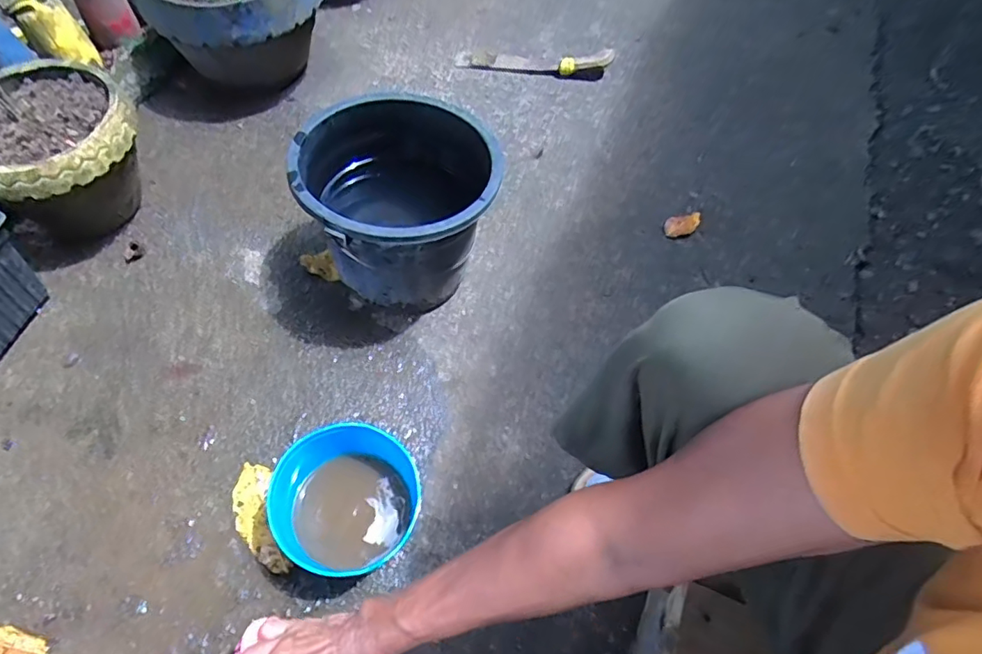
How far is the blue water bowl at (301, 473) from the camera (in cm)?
63.7
